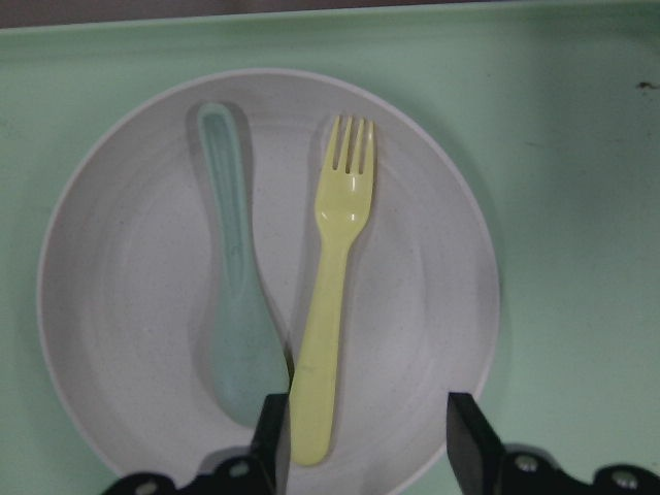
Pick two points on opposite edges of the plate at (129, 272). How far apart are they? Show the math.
Physical size ~ 20.0 cm
Edges: (41, 257), (498, 302)
Size in the image = sqrt((498 - 41)**2 + (302 - 257)**2) = 459 px
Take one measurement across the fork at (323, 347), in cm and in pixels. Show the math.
Physical size ~ 15.0 cm
Edges: (309, 464), (349, 152)
Size in the image = sqrt((349 - 309)**2 + (464 - 152)**2) = 315 px
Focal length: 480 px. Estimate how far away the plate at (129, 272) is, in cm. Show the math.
Depth = focal length * physical size / size in the image = 480 * 20.0 / 459 = 20.9 cm
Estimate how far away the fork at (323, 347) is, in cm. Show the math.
Depth = focal length * physical size / size in the image = 480 * 15.0 / 315 = 22.9 cm
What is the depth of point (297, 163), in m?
0.23
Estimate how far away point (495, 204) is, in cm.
23.3
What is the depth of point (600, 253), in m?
0.23
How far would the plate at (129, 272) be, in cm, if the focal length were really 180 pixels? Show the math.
Depth = focal length * physical size / size in the image = 180 * 20.0 / 459 = 7.8 cm
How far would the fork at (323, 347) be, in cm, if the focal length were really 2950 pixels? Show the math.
Depth = focal length * physical size / size in the image = 2950 * 15.0 / 315 = 140.5 cm
